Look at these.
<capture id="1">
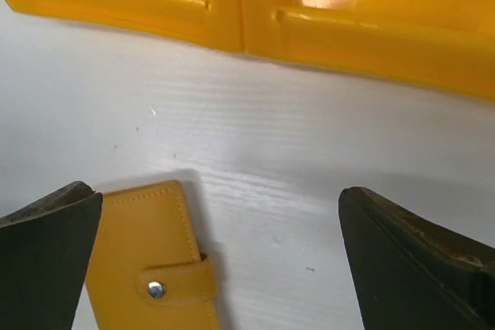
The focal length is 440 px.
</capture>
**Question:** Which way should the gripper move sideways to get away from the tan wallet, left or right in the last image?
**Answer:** right

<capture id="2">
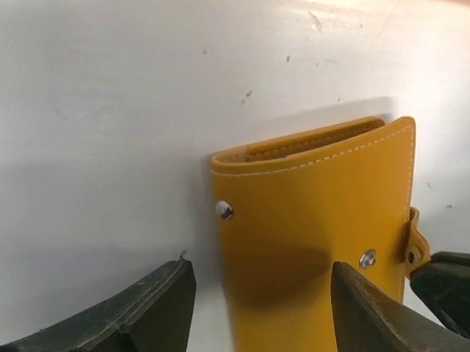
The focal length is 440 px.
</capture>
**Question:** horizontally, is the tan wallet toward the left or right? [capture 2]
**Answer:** right

